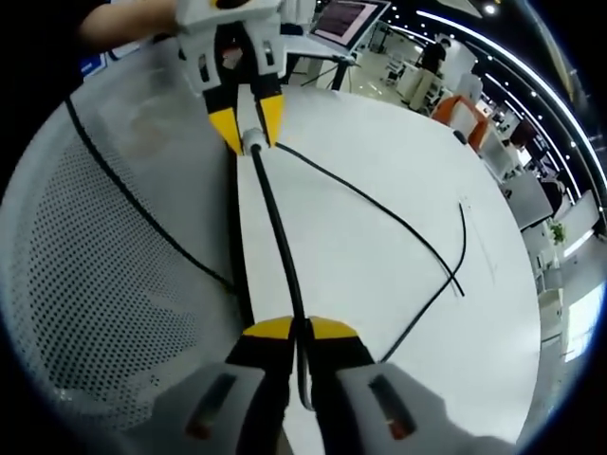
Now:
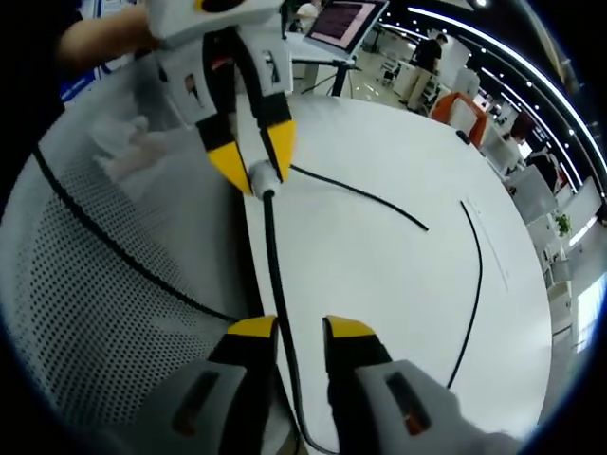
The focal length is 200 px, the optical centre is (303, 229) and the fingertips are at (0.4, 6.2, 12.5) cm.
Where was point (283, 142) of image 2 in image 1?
[272, 111]
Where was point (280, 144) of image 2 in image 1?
[270, 112]
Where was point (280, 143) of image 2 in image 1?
[270, 112]
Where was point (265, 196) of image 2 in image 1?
[252, 150]
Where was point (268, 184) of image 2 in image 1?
[256, 141]
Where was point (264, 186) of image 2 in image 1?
[252, 141]
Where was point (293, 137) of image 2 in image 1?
[281, 108]
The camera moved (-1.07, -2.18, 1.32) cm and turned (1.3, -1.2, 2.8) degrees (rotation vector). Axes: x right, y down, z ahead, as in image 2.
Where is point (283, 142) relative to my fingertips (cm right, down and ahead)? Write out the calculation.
In image 1: (272, 111)
Lens distortion: too large to triangulate
Estimated depth ≈ 13.9 cm
Right of the camera ≈ -1.5 cm
Down from the camera ≈ -6.5 cm
Offset = (right, down, depth) − fingertips = (-1.5, -6.5, 13.9) − (0.4, 6.2, 12.5) = (-1.9, -12.7, 1.4) cm
If I closed now, would that point be between the fingertips? no
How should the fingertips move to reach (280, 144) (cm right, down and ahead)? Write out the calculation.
In image 1: (270, 112)
Lens distortion: too large to triangulate
Estimated depth ≈ 13.9 cm
Right of the camera ≈ -1.7 cm
Down from the camera ≈ -6.3 cm
Offset = (right, down, depth) − fingertips = (-1.7, -6.3, 13.9) − (0.4, 6.2, 12.5) = (-2.1, -12.5, 1.4) cm
If I closed now, would that point be between the fingertips? no
